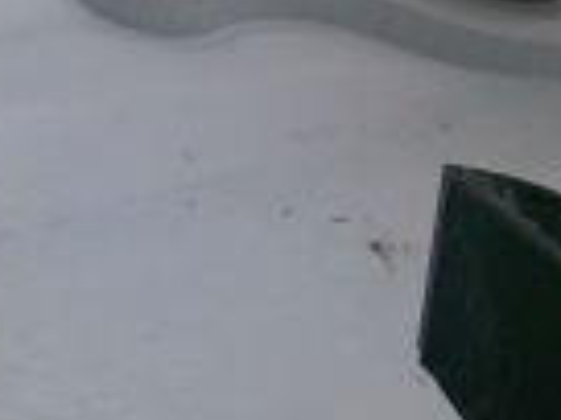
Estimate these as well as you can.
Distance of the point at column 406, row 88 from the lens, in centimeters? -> 32.3
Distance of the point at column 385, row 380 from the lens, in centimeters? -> 21.3
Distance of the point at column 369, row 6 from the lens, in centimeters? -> 34.3
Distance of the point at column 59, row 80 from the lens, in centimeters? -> 26.8
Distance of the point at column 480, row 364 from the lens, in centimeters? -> 10.5
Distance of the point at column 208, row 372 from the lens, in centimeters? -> 19.8
